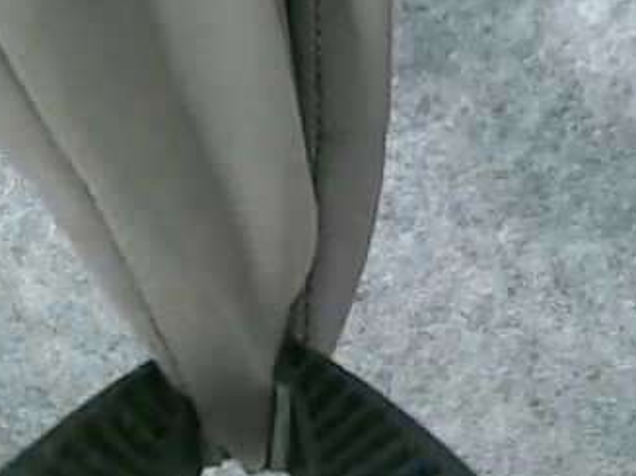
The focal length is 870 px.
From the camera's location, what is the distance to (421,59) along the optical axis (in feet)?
0.621

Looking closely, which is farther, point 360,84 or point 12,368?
point 12,368

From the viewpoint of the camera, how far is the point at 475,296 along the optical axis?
0.707 ft

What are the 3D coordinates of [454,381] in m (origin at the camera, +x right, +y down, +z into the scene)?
(0.035, 0.037, 0.226)

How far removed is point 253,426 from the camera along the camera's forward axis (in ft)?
0.431

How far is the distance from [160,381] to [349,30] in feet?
0.206

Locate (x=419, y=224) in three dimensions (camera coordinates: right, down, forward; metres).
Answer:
(0.024, -0.003, 0.206)

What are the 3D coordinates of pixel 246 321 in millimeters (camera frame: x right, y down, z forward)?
(-10, 12, 128)

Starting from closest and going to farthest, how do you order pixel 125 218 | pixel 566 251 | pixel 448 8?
1. pixel 125 218
2. pixel 448 8
3. pixel 566 251

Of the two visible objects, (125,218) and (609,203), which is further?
(609,203)

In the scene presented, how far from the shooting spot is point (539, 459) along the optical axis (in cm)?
23.8

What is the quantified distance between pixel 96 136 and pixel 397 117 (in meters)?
0.096

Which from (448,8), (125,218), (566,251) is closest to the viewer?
(125,218)

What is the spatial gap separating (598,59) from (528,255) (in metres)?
0.049

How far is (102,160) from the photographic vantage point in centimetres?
11.2

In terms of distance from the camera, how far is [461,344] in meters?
0.221

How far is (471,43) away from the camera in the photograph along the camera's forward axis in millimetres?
188

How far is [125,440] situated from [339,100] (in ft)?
0.213

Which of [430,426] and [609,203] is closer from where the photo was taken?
[609,203]

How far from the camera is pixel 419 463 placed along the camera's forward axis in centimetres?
10.5

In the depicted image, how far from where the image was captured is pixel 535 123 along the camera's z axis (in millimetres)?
196

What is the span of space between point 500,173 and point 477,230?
0.015 m
